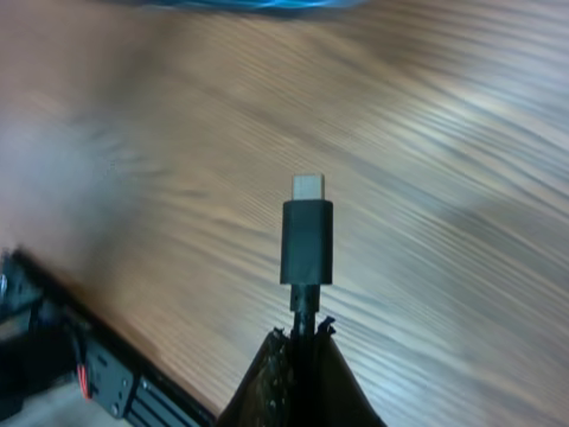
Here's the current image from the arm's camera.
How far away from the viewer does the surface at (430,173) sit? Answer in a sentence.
The surface at (430,173) is at a depth of 26.0 cm.
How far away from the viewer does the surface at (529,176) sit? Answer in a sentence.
The surface at (529,176) is at a depth of 23.1 cm.
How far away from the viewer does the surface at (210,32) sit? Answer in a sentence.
The surface at (210,32) is at a depth of 33.0 cm.
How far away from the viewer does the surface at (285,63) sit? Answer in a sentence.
The surface at (285,63) is at a depth of 30.0 cm.
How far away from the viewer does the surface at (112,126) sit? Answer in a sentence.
The surface at (112,126) is at a depth of 40.4 cm.
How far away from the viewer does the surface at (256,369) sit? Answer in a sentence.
The surface at (256,369) is at a depth of 7.3 cm.
